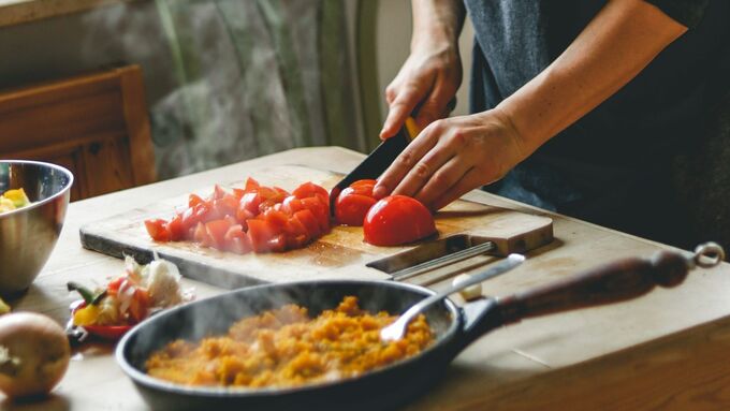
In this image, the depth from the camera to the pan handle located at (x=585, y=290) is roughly 42.7 inches.
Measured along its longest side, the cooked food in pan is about 7.6 inches.
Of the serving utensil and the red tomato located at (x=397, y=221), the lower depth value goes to the serving utensil.
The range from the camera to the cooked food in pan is 43.6 inches.
